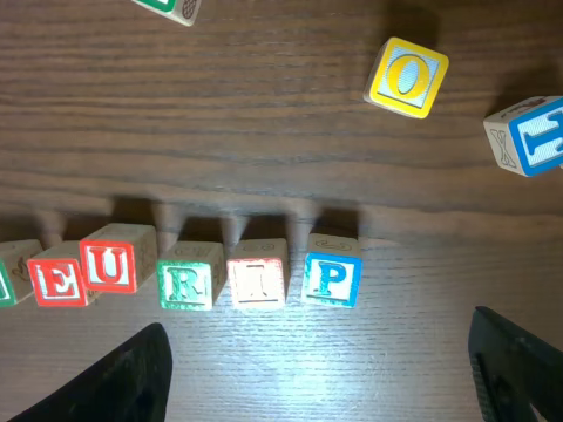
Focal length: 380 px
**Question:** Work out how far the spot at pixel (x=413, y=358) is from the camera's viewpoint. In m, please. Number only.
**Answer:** 0.246

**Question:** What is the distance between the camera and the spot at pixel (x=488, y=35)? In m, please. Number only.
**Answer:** 0.190

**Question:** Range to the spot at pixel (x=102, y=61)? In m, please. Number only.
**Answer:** 0.216

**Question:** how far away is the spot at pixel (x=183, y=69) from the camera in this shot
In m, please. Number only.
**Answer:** 0.213

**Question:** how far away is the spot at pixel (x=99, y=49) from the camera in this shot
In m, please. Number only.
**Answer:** 0.215

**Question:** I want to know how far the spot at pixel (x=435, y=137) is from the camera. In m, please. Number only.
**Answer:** 0.207

